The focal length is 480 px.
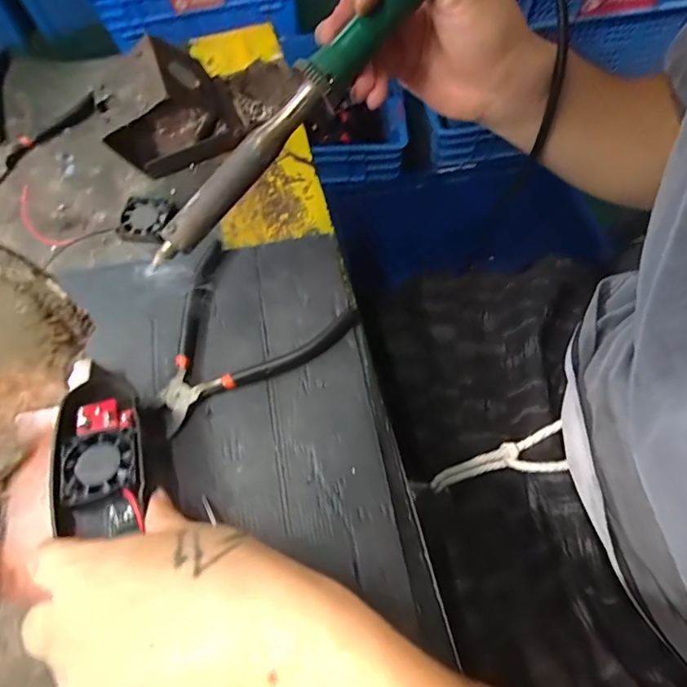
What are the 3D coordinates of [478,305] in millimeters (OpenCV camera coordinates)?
(137, -39, 490)

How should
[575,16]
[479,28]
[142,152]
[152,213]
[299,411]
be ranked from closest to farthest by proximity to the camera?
[479,28]
[299,411]
[152,213]
[142,152]
[575,16]

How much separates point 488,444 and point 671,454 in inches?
6.85

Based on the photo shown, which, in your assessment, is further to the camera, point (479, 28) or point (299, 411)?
point (299, 411)

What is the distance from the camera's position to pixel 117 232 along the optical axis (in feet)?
1.301

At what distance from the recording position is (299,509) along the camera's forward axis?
11.90 inches

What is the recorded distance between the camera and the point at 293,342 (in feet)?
1.137

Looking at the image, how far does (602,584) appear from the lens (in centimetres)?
34.0

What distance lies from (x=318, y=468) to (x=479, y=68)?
0.866ft

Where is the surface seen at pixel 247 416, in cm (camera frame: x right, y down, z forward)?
(-6.6, 5.0, 33.2)

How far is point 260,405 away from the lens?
33.6 cm

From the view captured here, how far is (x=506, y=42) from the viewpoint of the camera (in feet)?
0.909

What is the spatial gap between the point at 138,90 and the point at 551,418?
16.43 inches

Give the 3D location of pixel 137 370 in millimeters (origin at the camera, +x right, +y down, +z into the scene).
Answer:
(-207, 27, 484)

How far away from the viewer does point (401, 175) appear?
1081 mm

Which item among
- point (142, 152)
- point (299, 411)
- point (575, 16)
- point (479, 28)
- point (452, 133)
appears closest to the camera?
point (479, 28)

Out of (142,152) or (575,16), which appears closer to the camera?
(142,152)

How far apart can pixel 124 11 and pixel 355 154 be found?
2.646ft

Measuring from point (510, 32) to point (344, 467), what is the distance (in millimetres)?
277

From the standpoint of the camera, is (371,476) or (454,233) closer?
(371,476)

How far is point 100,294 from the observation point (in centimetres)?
41.6

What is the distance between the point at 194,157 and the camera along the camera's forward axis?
0.427 meters

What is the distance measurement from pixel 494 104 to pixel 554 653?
1.244 feet
